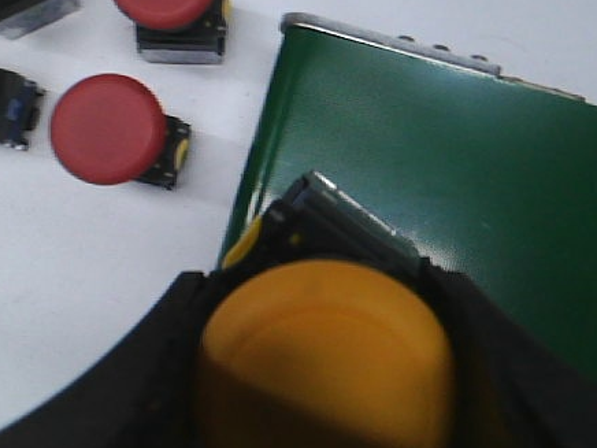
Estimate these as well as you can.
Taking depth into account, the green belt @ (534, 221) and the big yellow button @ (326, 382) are 16.2 centimetres apart.
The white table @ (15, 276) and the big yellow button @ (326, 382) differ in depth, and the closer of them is the big yellow button.
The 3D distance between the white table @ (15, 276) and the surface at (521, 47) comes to 24.9 centimetres.
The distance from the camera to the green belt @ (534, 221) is 23.6 centimetres.
